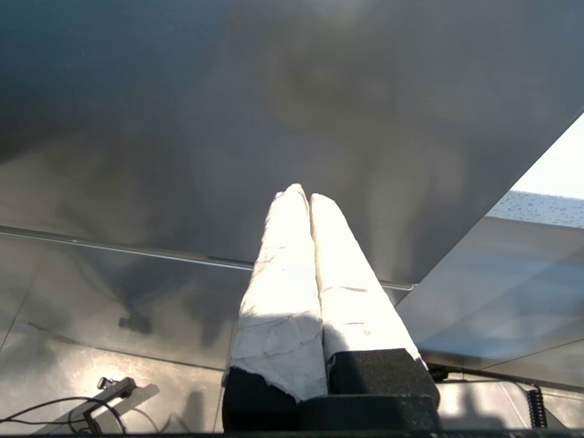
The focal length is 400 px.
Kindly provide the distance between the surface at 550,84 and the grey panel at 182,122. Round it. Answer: It's about 19 centimetres.
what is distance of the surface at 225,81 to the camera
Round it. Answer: Roughly 21 centimetres.
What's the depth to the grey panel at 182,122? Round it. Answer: Depth: 23 centimetres.
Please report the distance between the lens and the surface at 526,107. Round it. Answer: 20 centimetres or so.
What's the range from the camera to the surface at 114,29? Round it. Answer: The surface at 114,29 sits about 19 centimetres away.
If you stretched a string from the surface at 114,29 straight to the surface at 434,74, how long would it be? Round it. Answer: 15 centimetres or so.
